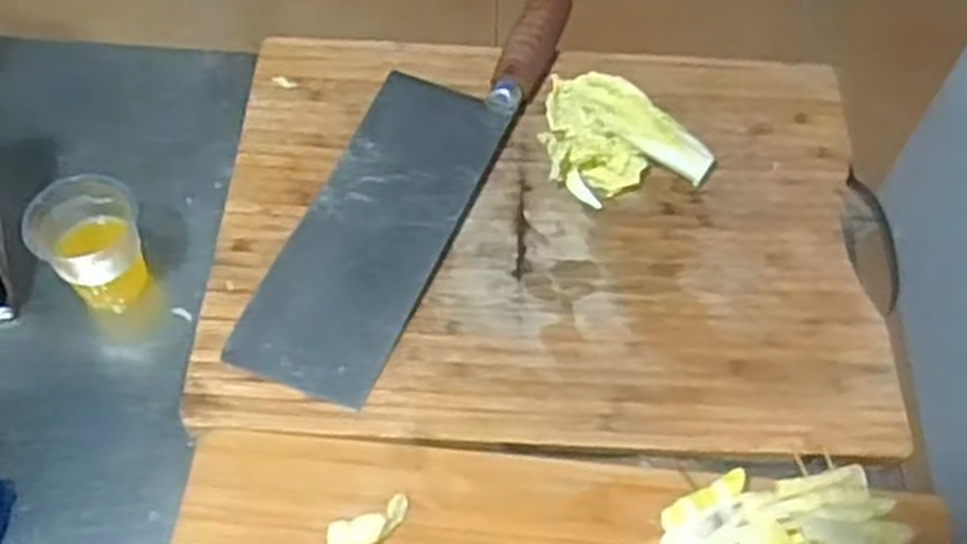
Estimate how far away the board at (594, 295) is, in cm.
59.9
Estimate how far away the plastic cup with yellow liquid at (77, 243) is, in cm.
57.5
